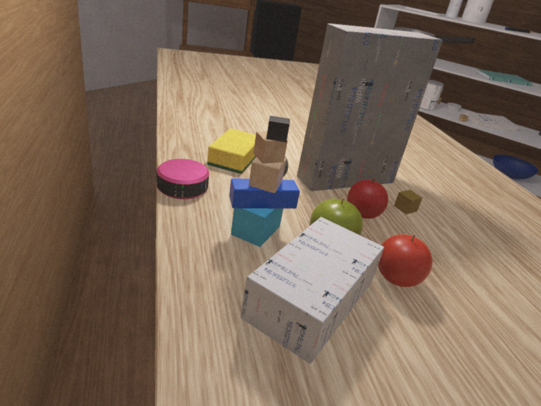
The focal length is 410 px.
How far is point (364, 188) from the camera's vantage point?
26.08 inches

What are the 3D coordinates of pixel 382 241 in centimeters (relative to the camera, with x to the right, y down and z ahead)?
(17.6, 6.0, 64.3)

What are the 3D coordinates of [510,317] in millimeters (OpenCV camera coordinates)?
(313, 150, 534)

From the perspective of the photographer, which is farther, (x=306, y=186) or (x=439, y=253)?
(x=306, y=186)

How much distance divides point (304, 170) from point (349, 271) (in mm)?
324

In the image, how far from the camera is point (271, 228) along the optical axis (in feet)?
1.965

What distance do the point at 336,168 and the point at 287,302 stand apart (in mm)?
382

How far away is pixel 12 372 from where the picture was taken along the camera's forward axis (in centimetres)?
78.1

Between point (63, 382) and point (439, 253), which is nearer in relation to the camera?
point (439, 253)

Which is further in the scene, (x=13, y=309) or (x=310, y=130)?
(x=13, y=309)

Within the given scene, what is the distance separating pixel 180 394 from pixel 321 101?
493 millimetres

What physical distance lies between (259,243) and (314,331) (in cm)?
19.8

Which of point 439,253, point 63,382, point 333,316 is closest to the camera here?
point 333,316

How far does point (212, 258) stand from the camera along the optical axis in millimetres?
547

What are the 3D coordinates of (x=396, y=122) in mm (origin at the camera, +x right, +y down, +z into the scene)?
(229, -146, 743)

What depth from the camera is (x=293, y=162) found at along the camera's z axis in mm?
844

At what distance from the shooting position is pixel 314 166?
728mm

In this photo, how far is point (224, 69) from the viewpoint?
139.8 centimetres

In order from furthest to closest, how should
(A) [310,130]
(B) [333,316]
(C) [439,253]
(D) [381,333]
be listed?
(A) [310,130] > (C) [439,253] > (D) [381,333] > (B) [333,316]

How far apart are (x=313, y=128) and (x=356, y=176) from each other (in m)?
0.131

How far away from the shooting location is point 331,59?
0.650 m

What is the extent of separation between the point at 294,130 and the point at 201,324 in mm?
643

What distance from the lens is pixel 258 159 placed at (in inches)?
21.57
